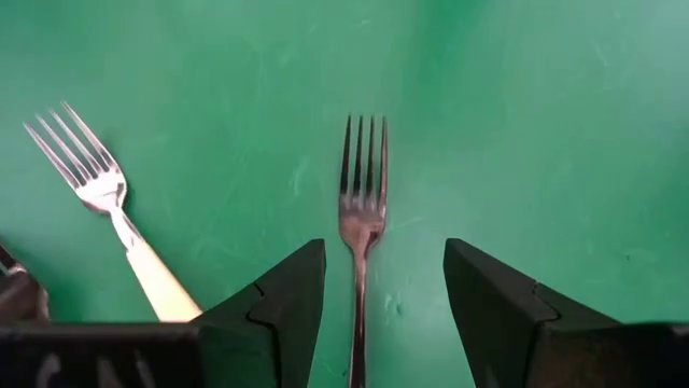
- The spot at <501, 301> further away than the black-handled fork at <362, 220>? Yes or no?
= No.
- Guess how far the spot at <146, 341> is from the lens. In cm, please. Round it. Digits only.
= 3
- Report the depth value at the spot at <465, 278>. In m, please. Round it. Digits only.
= 0.09
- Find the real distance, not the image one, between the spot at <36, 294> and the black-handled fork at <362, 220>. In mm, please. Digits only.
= 153
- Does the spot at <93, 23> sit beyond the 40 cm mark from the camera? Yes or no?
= No.
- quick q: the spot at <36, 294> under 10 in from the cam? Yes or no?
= Yes.
